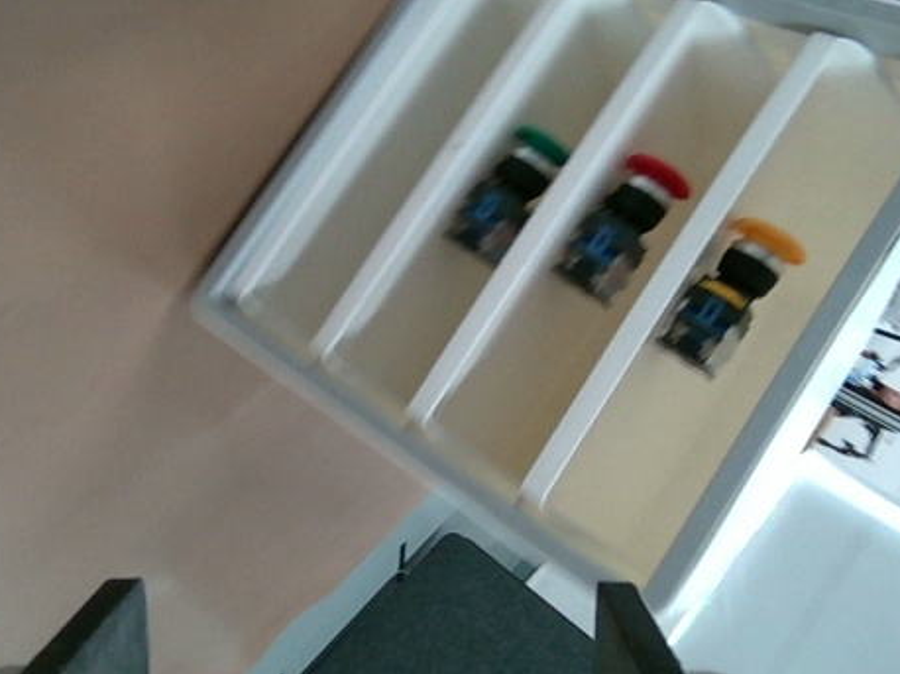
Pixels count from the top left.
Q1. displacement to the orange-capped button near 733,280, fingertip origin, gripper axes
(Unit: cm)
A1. right: 16.6 cm; up: 7.1 cm; forward: 21.9 cm

